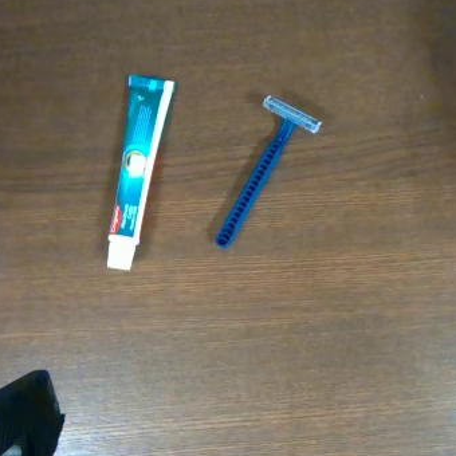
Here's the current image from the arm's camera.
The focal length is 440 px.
Question: On which side of the toothpaste tube, right or left as the camera sees it, should a brace go so it doesn't tip when the gripper pushes it sideways?
1. left
2. right
Answer: 1

Question: If you kept only the pixel columns with index below width / 2, would the toothpaste tube still be visible?
1. no
2. yes
Answer: 2

